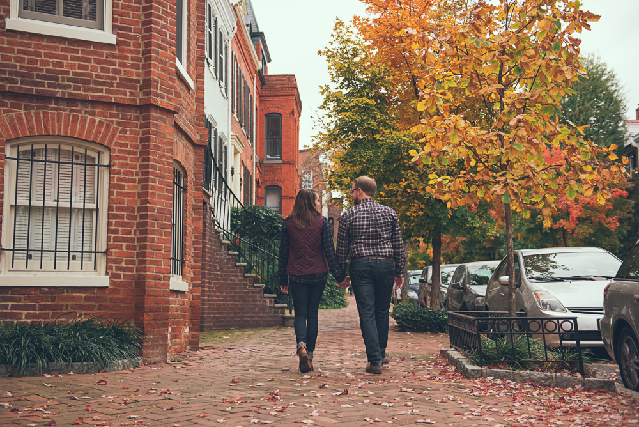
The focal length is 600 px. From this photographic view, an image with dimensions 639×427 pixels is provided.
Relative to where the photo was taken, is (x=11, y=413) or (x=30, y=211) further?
(x=30, y=211)

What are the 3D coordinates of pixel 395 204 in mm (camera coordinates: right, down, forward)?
(1820, -206, 14297)

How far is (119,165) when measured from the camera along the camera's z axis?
7477mm

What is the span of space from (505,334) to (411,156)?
758 centimetres

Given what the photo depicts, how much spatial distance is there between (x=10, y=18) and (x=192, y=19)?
9.90 feet

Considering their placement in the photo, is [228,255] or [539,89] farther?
[228,255]

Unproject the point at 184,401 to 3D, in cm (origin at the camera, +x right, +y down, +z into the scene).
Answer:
(-115, 159, 510)

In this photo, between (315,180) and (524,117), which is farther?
(315,180)

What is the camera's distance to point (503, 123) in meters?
7.41

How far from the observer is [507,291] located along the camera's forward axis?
9680 millimetres

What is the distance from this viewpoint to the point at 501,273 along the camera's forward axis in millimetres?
10203

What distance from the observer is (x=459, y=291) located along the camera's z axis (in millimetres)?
13867

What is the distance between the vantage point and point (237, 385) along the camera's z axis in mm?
5852

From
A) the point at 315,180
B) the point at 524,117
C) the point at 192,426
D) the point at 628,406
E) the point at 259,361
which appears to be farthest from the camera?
the point at 315,180

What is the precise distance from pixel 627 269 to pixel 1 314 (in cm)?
692

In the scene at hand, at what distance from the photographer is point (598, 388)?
5.96 metres

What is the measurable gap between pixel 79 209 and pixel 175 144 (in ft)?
5.30

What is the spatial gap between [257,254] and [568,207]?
18535mm

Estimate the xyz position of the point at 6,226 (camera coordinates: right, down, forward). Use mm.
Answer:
(-3665, 153, 7016)

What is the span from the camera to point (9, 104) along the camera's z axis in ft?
23.1

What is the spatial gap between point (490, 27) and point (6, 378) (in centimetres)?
720

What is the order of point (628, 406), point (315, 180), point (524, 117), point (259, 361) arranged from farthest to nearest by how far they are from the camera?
point (315, 180) → point (259, 361) → point (524, 117) → point (628, 406)

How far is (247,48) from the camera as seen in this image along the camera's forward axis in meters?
23.8
